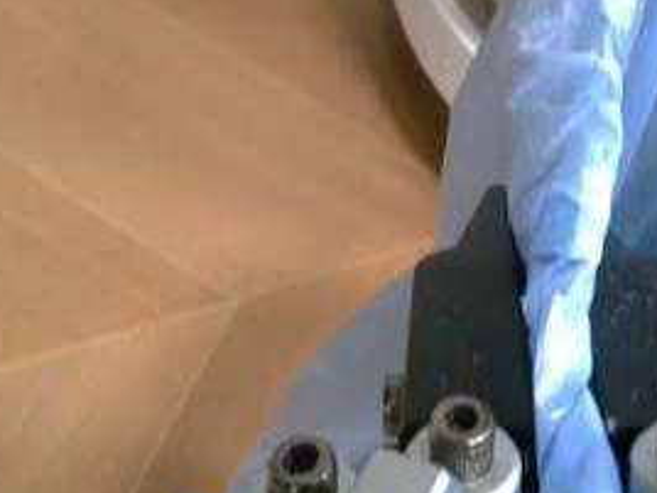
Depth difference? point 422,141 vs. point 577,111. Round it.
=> 0.50 m
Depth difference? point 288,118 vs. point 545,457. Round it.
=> 0.51 m
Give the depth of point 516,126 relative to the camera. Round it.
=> 0.12 m
